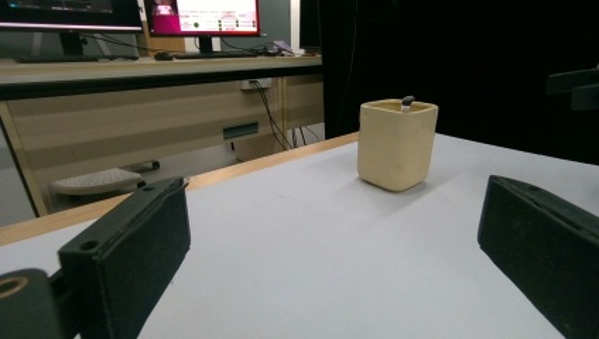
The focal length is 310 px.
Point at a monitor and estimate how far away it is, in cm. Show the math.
Location: (202, 19)
Edge pixels: (149, 26), (259, 26)
Span in the image = 259 − 149 = 110 px
True span ≈ 59.1 cm
Distance from the camera = focal length × true span / span in the image = 310 × 59.1 / 110 = 166.6 cm
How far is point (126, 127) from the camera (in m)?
1.282
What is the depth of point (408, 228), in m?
0.332
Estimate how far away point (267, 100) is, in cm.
165.6
